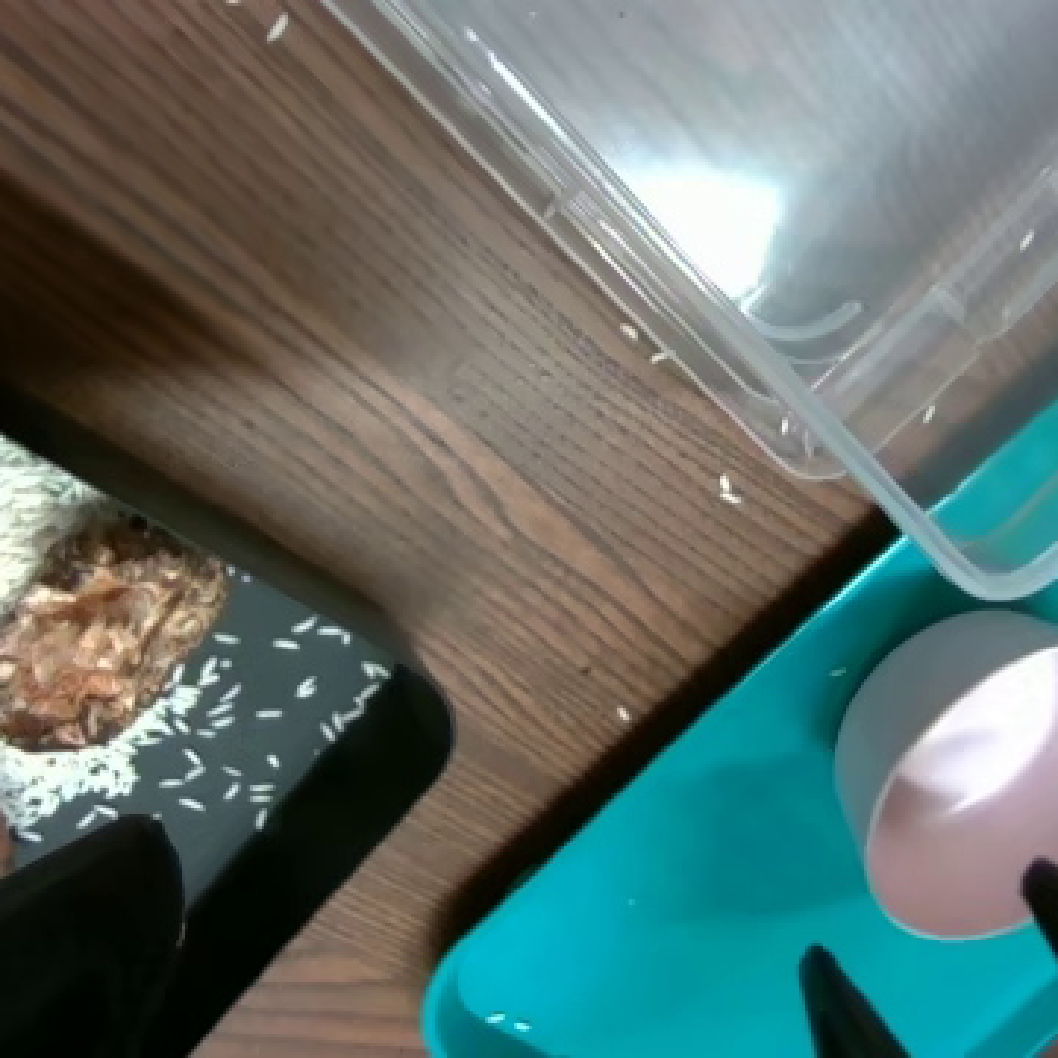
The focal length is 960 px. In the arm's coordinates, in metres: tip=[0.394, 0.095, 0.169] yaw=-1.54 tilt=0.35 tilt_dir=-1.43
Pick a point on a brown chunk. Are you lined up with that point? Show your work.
Brown chunk: at (116, 612)
Where the gripper would land: (405, 400)
Error right in the image ~ -0.071 m
Error up in the image ~ -0.037 m
Image right, in the arm's axes = (cos(yaw), sin(yaw)) = (cos(-1.54), sin(-1.54)) = (0.031, -1.000)
Image up, in the arm's axes = (-sin(yaw), cos(yaw)) = (1.000, 0.031)
Move = error right * image right + error up * image up = -0.071 * (0.031, -1.000) + (-0.037) * (1.000, 0.031) = (-0.039, 0.070) m
Target = tip + move = (0.394, 0.095) + (-0.039, 0.070) = (0.355, 0.165) m
Distance to move = sqrt((-0.039)**2 + 0.070**2) = 0.080 m
Lined up (within 0.02 m)? 0.080 >= 0.02, so no
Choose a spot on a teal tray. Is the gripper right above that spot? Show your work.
Teal tray: at (630, 959)
Where the gripper would land: (405, 400)
Error right in the image ~ 0.064 m
Error up in the image ~ -0.220 m
Image right, in the arm's axes = (cos(yaw), sin(yaw)) = (cos(-1.54), sin(-1.54)) = (0.031, -1.000)
Image up, in the arm's axes = (-sin(yaw), cos(yaw)) = (1.000, 0.031)
Move = error right * image right + error up * image up = 0.064 * (0.031, -1.000) + (-0.220) * (1.000, 0.031) = (-0.218, -0.071) m
Target = tip + move = (0.394, 0.095) + (-0.218, -0.071) = (0.176, 0.024) m
Distance to move = sqrt((-0.218)**2 + (-0.071)**2) = 0.229 m
Lined up (within 0.02 m)? 0.229 >= 0.02, so no
